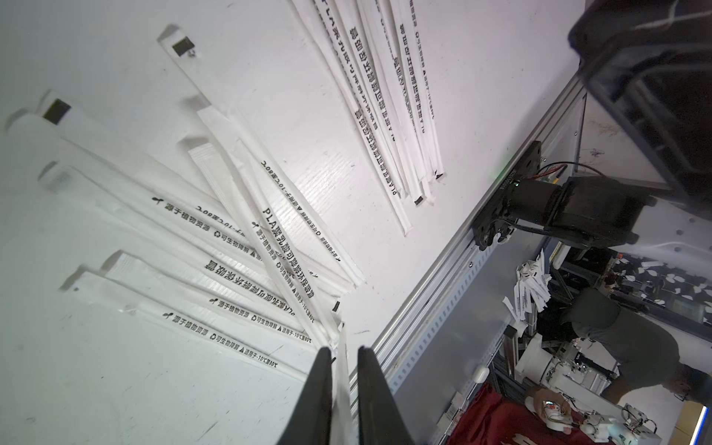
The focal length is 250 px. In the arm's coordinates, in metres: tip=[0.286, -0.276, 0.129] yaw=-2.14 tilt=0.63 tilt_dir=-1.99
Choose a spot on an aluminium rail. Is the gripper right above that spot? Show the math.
Aluminium rail: pixel (442, 270)
Going straight down, the gripper lands at: (258, 243)
Gap right in the image ~ 0.263 m
Gap up in the image ~ -0.126 m
Image right, in the arm's axes = (cos(yaw), sin(yaw)) = (cos(-2.14), sin(-2.14)) = (-0.539, -0.842)
Image up, in the arm's axes = (-sin(yaw), cos(yaw)) = (0.842, -0.539)
Move = gap right * image right + gap up * image up = 0.263 * (-0.539, -0.842) + (-0.126) * (0.842, -0.539) = (-0.248, -0.154) m
New position = tip + move = (0.286, -0.276) + (-0.248, -0.154) = (0.038, -0.430) m
Distance to move = sqrt((-0.248)**2 + (-0.154)**2) = 0.292 m
Lined up (within 0.02 m)? 0.292 >= 0.02, so no
